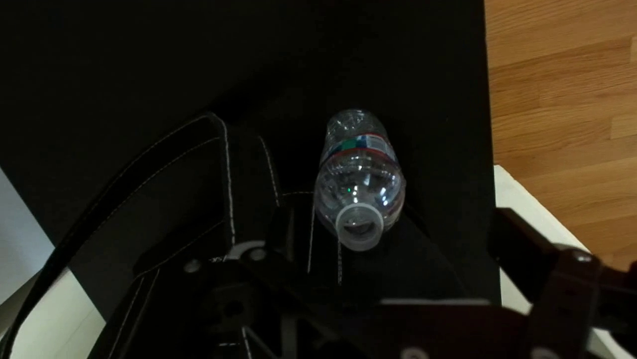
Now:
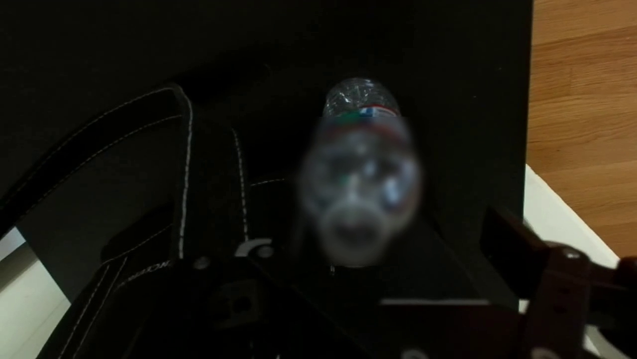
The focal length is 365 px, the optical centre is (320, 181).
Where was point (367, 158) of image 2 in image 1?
[364, 173]
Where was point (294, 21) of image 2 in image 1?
[298, 65]
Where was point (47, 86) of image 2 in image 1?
[90, 125]
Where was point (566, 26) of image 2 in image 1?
[530, 47]
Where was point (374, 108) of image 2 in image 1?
[367, 136]
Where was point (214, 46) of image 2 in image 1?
[232, 86]
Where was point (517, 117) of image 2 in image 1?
[484, 133]
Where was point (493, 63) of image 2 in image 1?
[461, 91]
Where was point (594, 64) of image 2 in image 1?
[558, 79]
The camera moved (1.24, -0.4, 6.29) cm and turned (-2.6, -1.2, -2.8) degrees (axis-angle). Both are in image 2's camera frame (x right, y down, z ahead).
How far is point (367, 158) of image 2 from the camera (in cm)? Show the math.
In image 1: (364, 173)
Lens distortion: small
Without the rotation = (364, 173) rotated by (2.6, 1.2, 2.8) degrees = (373, 159)
Parallax in x = 373 - 367 = 6 px, too small to triangulate
Depth by eye ≈ 18.5 cm
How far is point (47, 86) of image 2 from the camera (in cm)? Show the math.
In image 1: (90, 125)
Lens distortion: small
Without the rotation = (90, 125) rotated by (2.6, 1.2, 2.8) degrees = (102, 98)
Parallax in x = 102 - 47 = 55 px
Pixels from centre = 102 - 320 = -218 px
Depth = (focal length × move right - pixels from centre × move ahead) / parallax = (365 × 1.24 - (-218) × 6.29) / 55 = (452.6 - (-1371.22)) / 55 = 1823.82 / 55 = 33.2 cm
